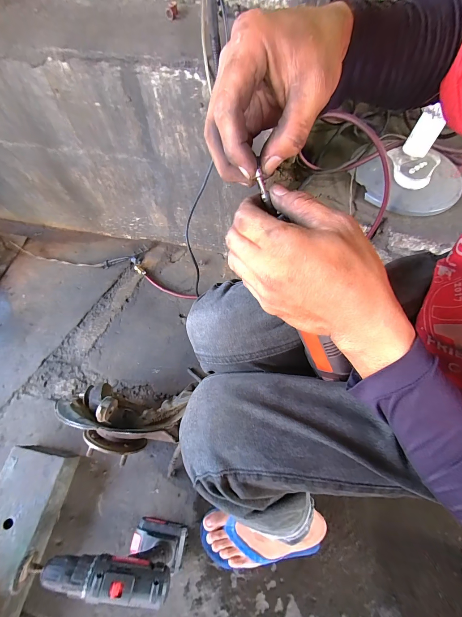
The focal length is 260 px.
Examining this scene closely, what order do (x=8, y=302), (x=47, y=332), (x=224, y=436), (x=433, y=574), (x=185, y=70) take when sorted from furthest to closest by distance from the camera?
1. (x=8, y=302)
2. (x=47, y=332)
3. (x=433, y=574)
4. (x=185, y=70)
5. (x=224, y=436)

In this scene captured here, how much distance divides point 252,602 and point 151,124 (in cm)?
101.0

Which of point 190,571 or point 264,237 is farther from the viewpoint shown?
point 190,571

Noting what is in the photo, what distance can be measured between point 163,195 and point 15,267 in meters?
0.626

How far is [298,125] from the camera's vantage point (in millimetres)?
185

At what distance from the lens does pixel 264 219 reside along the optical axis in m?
0.184

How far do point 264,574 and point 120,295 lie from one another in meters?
0.786

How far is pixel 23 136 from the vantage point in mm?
641

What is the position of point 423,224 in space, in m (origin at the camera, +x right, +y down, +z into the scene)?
(0.493, -0.215, 0.656)

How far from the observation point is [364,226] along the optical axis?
0.676m

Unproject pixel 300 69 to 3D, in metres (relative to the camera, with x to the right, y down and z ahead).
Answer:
(0.047, -0.162, 0.174)

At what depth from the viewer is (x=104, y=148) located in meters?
0.628

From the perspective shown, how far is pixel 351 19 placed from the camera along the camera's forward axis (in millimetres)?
195

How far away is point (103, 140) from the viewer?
0.607 metres

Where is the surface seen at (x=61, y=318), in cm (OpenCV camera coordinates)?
(-52.3, 3.1, 79.1)

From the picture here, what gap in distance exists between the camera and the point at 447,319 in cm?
28.6

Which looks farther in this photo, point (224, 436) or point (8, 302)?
point (8, 302)

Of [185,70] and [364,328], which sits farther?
[185,70]

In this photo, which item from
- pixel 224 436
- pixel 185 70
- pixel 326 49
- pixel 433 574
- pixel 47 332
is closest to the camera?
pixel 326 49

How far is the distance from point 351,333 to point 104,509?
2.284 ft

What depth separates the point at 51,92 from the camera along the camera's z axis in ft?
1.752

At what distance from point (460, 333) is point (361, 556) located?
0.580 metres

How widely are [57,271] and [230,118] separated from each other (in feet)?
3.077
